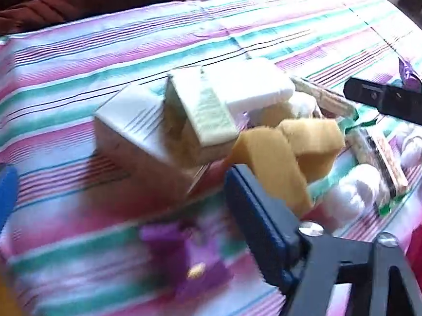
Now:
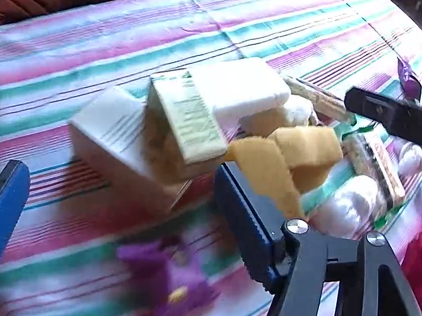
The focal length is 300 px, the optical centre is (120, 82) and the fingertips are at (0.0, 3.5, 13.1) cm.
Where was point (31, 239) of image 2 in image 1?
[57, 226]
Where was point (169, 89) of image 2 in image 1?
[185, 82]
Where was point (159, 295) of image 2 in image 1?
[178, 274]
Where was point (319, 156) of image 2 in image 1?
[323, 145]
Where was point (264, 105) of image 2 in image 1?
[270, 100]
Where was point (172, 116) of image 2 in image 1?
[189, 107]
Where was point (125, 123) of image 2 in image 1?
[145, 115]
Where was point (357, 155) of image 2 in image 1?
[360, 147]
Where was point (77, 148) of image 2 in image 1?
[99, 141]
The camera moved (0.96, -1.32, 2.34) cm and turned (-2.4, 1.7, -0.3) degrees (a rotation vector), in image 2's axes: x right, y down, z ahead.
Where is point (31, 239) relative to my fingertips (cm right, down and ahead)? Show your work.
Match in image 1: (57, 226)
Lens distortion: too large to triangulate
Depth by eye: about 20.2 cm
Right of the camera: about -6.9 cm
Down from the camera: about 12.2 cm
Offset = (right, down, depth) - fingertips = (-6.9, 12.2, 20.2) - (0.0, 3.5, 13.1) = (-6.9, 8.7, 7.1) cm
Is that point where the fingertips would close? no
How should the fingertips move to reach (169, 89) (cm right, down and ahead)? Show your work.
Match in image 1: (185, 82)
Lens distortion: small
With the camera's turn undone = (185, 82) rotated by (2.4, -1.7, 0.3) degrees = (176, 70)
Parallax in y = 70 - 89 = -19 px
Pixels from centre = 70 - 82 = -12 px
Depth = (focal length * move down - pixels from centre * move ahead) / parallax = (300 * (-1.32) - (-12) * 2.34) / (-19) = (-396 - (-28.08)) / (-19) = -367.92 / (-19) = 19.4 cm
Right of the camera = (x - centre x) * depth / focal length = (169 - 120) * 19.4 / 300 = 3.2 cm
Down from the camera = (y - centre y) * depth / focal length = (89 - 82) * 19.4 / 300 = 0.5 cm
Offset = (right, down, depth) - fingertips = (3.2, 0.5, 19.4) - (0.0, 3.5, 13.1) = (3.2, -3.0, 6.3) cm
Is that point where the fingertips would close? no
